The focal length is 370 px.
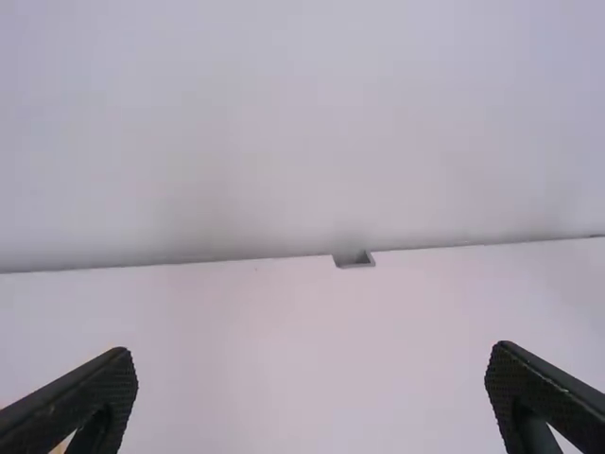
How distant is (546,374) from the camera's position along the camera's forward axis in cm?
7.3

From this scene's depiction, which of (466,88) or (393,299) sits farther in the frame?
(393,299)

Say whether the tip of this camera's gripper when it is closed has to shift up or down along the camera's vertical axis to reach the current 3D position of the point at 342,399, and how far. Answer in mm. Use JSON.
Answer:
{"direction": "down", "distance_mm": 153}

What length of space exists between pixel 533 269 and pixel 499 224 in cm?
9.5

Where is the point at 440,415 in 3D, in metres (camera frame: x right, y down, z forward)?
(0.146, 0.208, 0.411)

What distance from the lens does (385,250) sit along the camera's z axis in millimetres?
644

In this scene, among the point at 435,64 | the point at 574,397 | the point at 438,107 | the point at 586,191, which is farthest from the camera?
the point at 586,191

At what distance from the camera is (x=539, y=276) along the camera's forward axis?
62.5 centimetres

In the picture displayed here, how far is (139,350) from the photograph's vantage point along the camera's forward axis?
1.353ft

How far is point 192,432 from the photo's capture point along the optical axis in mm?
357

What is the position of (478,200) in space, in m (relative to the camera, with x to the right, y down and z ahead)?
(0.282, -0.051, 0.618)

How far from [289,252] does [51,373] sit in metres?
0.338

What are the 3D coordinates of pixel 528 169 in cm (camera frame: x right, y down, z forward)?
(35.8, -10.0, 60.0)

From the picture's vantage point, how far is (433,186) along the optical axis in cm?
57.4

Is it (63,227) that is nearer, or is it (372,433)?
(372,433)

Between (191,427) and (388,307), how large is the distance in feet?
0.954

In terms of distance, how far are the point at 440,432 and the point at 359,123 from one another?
37.3 cm

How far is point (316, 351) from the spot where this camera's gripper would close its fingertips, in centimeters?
37.1

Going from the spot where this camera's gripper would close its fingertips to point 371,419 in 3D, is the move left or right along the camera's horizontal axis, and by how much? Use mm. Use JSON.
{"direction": "right", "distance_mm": 65}

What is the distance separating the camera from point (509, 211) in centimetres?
65.6

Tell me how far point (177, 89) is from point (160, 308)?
26.1 cm

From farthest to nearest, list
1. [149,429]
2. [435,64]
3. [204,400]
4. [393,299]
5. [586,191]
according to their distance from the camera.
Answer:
[586,191], [393,299], [435,64], [204,400], [149,429]

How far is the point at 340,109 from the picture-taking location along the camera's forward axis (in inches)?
17.91

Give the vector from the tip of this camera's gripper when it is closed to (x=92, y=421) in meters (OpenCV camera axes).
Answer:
(-0.048, 0.007, -0.015)

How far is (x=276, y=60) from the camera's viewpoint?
1.321ft

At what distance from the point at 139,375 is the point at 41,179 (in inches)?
10.01

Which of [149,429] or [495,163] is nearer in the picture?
[149,429]
